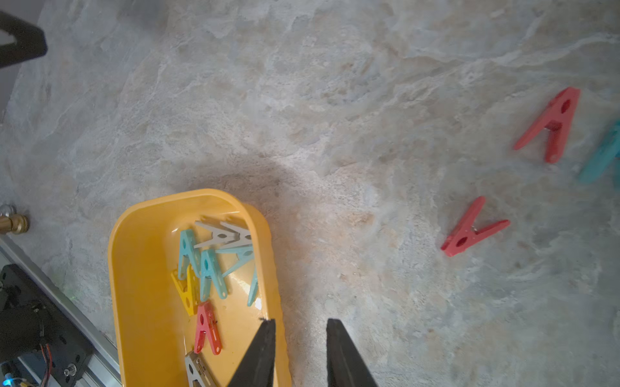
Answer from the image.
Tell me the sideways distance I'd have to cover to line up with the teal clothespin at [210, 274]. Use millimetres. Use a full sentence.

Relative to the jaws, the side-to-side position of the teal clothespin at [210, 274] is 104 millimetres left.

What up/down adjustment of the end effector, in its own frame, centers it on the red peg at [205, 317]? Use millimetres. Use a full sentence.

The up/down offset of the red peg at [205, 317] from the tool axis, in the end effector's frame, is 130 millimetres down.

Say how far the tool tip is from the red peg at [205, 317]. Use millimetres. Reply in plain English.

Straight-line range from the fingertips to the red peg at [205, 317]: 200 millimetres.

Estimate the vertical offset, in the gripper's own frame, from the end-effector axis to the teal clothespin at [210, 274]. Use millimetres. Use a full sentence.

The up/down offset of the teal clothespin at [210, 274] from the tool axis, in the end effector's frame, is 89 millimetres down.

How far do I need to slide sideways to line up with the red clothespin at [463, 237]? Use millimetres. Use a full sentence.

The lateral move that lines the hand up with the red clothespin at [463, 237] is 145 millimetres right.

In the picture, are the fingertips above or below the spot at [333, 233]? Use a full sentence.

In the picture, the fingertips are below the spot at [333, 233].

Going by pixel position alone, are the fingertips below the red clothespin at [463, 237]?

Yes.

